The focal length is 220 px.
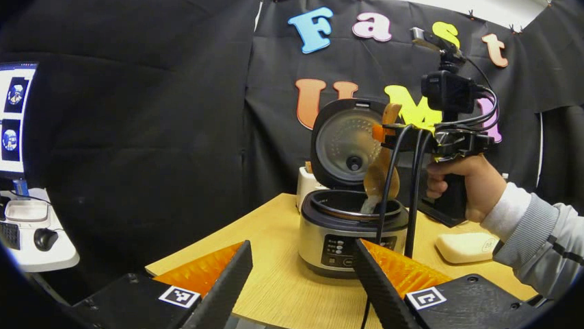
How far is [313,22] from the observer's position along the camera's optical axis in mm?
1001

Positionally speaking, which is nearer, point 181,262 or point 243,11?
point 181,262

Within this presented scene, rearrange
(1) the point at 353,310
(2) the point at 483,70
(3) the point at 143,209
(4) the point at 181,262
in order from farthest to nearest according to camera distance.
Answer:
(2) the point at 483,70 → (3) the point at 143,209 → (4) the point at 181,262 → (1) the point at 353,310

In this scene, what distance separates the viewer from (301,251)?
1.275 feet

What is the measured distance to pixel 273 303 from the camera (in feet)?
0.926

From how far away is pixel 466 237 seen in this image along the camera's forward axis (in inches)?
15.94

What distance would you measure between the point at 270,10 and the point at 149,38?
0.824 metres

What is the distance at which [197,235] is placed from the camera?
0.936m

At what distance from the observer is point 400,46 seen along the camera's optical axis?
92.0 cm

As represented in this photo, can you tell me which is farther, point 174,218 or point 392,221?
point 174,218

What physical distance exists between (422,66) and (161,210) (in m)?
1.502

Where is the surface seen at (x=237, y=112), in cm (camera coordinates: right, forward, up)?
(-28.0, 105.2, 29.5)

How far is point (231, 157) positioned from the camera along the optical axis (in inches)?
41.97

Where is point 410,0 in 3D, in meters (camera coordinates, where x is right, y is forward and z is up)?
(0.713, 0.824, 1.156)

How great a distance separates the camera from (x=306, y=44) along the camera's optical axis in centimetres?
103.7

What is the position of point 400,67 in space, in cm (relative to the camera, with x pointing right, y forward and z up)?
(57.2, 95.2, 58.5)

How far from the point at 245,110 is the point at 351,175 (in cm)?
77.3

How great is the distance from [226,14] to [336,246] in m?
1.195

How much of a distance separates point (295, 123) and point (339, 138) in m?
0.597

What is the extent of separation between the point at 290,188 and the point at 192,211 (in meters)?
0.509

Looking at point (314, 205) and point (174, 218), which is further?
point (174, 218)

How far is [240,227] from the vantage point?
57.3 centimetres

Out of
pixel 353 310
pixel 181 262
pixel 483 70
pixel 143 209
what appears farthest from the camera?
pixel 483 70
